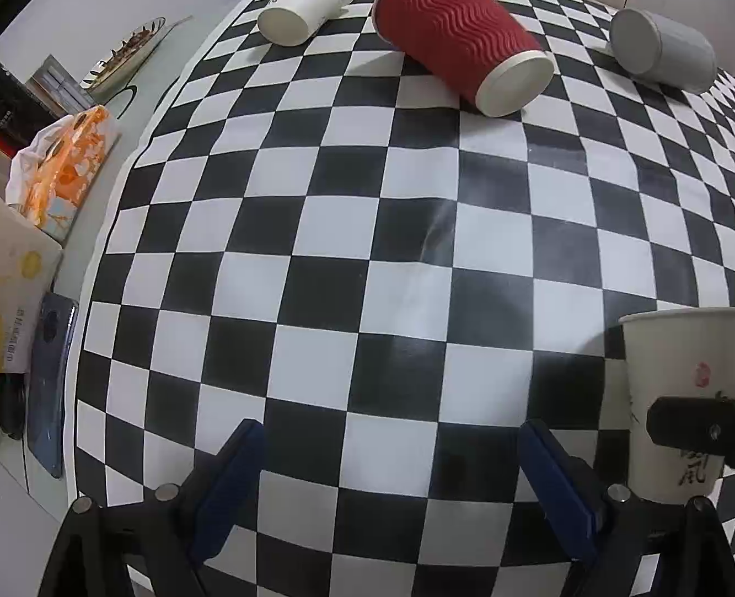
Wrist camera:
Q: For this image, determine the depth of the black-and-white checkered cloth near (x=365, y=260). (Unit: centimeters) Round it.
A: About 18 centimetres from the camera.
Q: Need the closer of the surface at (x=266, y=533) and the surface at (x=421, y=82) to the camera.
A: The surface at (x=266, y=533) sits closer.
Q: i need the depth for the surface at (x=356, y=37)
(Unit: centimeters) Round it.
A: It's roughly 24 centimetres from the lens.
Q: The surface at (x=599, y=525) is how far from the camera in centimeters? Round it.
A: It's 5 centimetres away.
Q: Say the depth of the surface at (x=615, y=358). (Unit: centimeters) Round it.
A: Somewhere near 15 centimetres.
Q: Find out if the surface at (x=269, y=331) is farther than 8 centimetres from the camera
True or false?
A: True.
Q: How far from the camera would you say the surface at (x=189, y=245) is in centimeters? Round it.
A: 20 centimetres or so.
